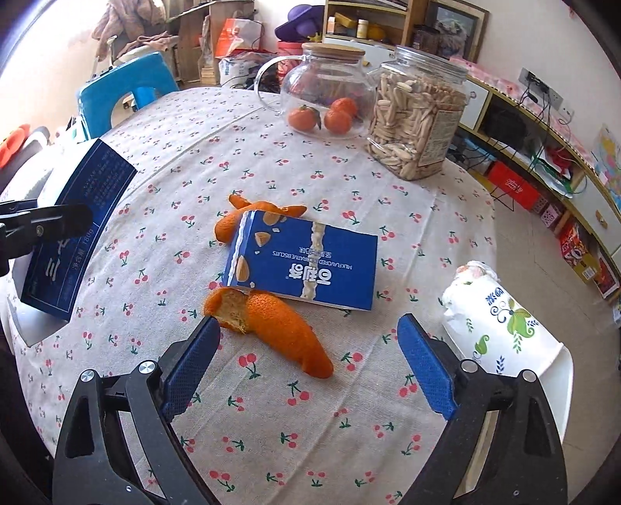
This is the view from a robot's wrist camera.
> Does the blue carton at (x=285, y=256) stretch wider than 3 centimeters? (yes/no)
yes
